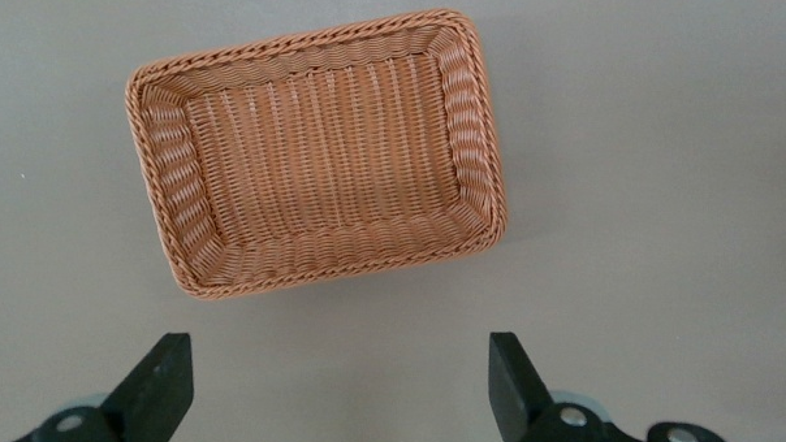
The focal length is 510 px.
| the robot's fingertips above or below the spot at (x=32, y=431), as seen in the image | above |
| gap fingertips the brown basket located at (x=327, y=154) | 39 cm |
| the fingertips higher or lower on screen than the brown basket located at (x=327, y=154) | lower |
